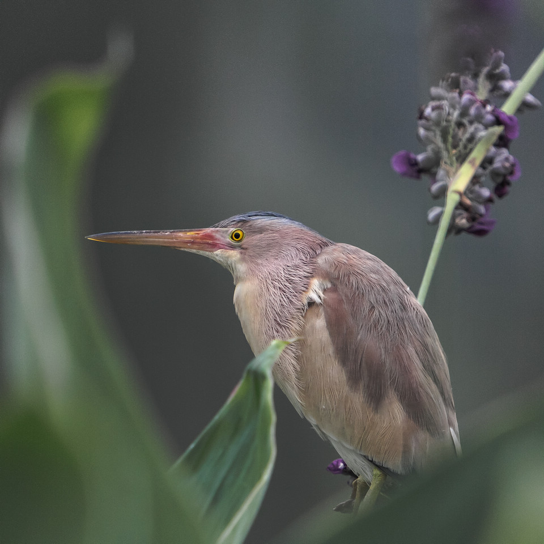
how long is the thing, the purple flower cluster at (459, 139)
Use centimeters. roughly 7.4 centimeters
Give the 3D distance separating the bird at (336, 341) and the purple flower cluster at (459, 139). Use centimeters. roughly 9.6 centimeters
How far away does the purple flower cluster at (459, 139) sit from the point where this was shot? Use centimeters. roughly 34.7 centimeters
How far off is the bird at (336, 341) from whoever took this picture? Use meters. roughly 0.342 meters
